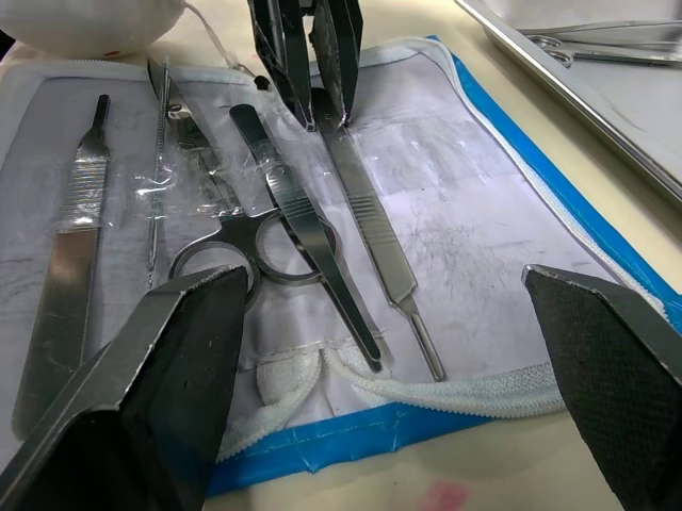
In terms of distance from the camera, does pixel <264, 203> exceed pixel <580, 423>?
Yes
How far from the camera would you say pixel <166, 262> is?
0.116 m
Measured from the camera, is pixel <279, 434> farther than pixel <100, 353>?
Yes
Please report the distance between the lens and pixel <274, 127>.
0.164 m
Find the depth of pixel <593, 446>.
0.076 m
distance pixel <100, 353> and pixel <580, 423>
0.085 m
